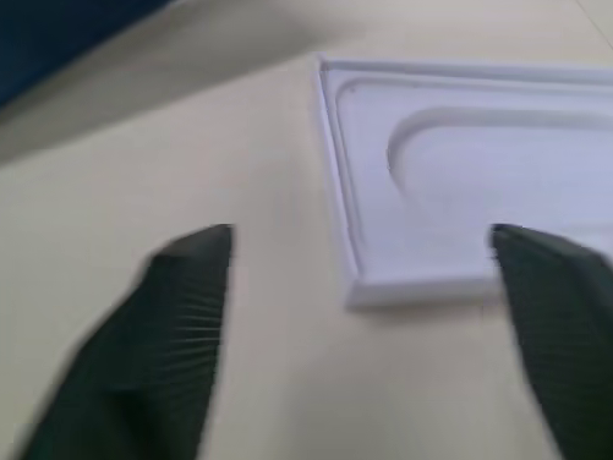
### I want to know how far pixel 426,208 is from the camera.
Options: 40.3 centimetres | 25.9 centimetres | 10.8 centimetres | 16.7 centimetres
16.7 centimetres

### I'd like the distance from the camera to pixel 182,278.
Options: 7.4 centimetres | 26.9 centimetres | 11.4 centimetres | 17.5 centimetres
7.4 centimetres

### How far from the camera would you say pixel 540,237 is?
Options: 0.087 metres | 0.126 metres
0.087 metres

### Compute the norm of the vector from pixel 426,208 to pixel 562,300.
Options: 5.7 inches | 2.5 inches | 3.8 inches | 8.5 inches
3.8 inches

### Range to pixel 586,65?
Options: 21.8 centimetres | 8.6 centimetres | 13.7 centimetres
21.8 centimetres

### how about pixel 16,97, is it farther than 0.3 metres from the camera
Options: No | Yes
No

